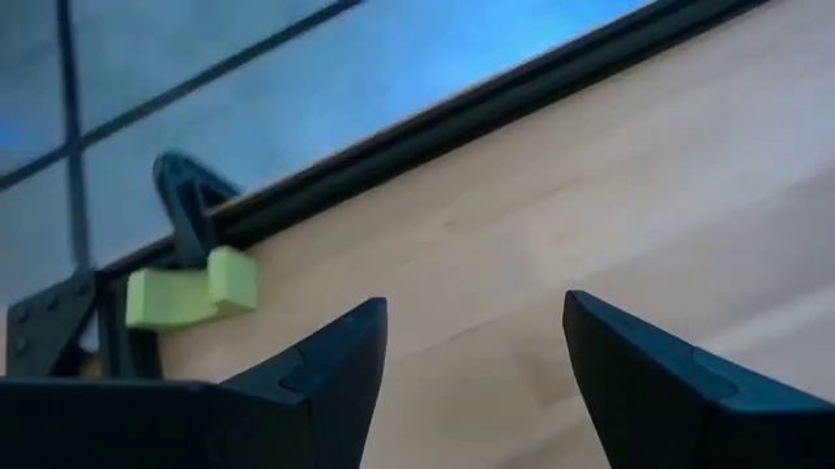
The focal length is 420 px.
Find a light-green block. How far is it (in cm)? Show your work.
Location: (178, 298)
Opposite edges: (185, 269), (199, 324)
Span in the image = √((199 − 185)² + (324 − 269)²) = 57 px
Actual span ≈ 3.3 cm
Distance from the camera = focal length × actual span ÷ span in the image = 420 × 3.3 ÷ 57 = 24.3 cm
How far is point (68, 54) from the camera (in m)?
1.835
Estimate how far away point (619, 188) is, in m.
0.229
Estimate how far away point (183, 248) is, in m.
0.239
